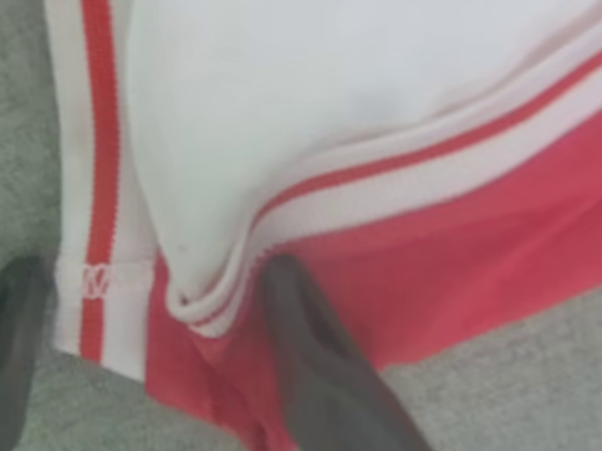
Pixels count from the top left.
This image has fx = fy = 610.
The camera sees the spot at pixel (50, 177) at a depth of 84 millimeters.
The actual distance between the spot at pixel (270, 432) and the spot at pixel (409, 111) is close to 59 millimeters.
From the lens, the spot at pixel (409, 111) is about 100 millimeters away.
The depth of the spot at pixel (55, 298) is 89 millimeters.
The depth of the spot at pixel (433, 139) is 103 millimeters.
